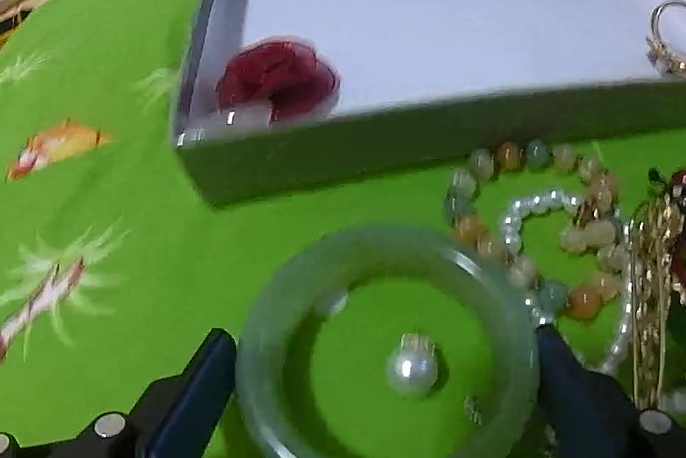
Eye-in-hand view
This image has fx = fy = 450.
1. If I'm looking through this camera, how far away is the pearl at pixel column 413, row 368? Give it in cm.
10.9 cm
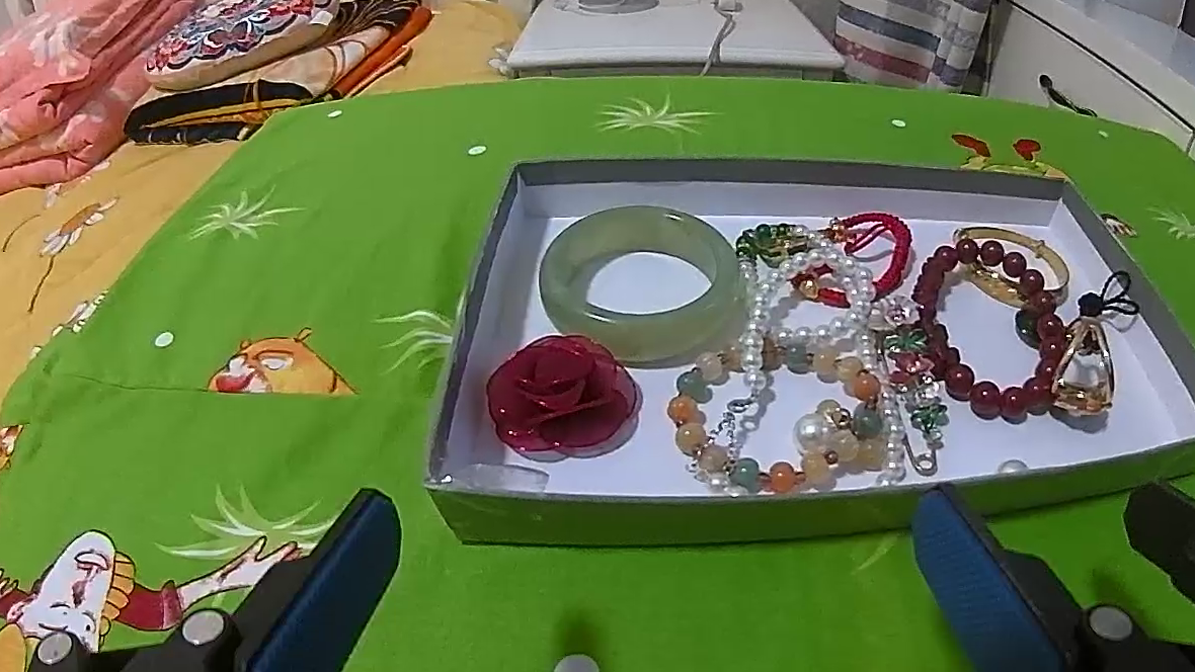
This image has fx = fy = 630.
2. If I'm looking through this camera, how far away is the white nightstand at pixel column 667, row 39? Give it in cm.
92.1 cm
